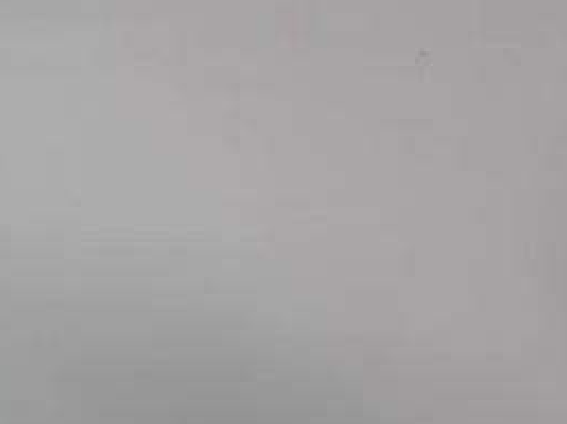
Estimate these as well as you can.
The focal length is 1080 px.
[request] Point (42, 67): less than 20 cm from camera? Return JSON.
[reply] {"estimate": false}
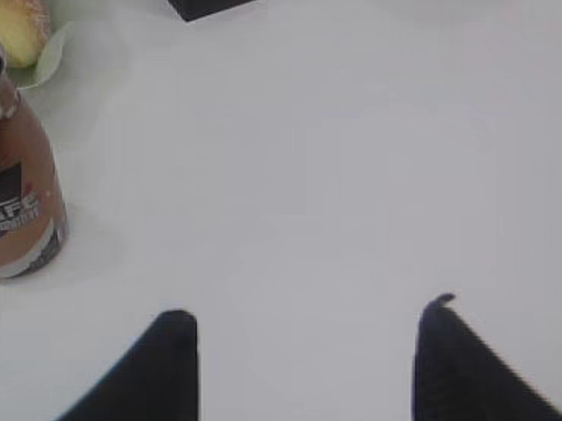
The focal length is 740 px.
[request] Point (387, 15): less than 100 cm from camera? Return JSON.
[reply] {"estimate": true}
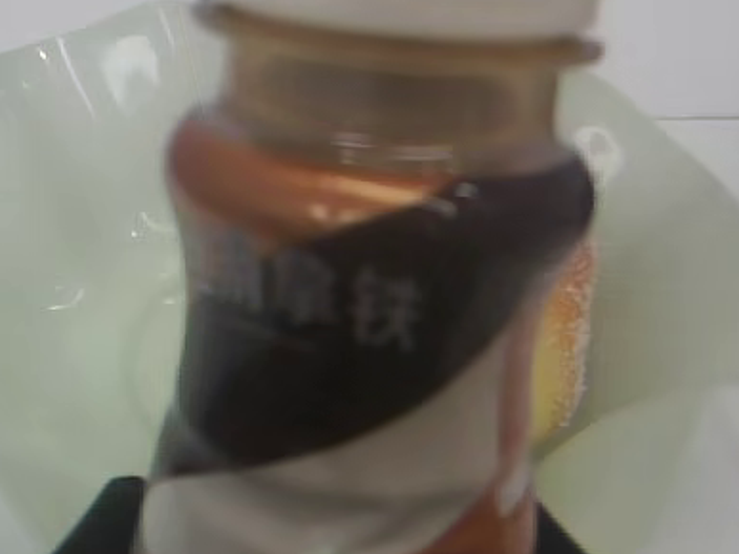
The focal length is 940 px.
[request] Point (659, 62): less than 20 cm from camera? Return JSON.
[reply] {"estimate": false}
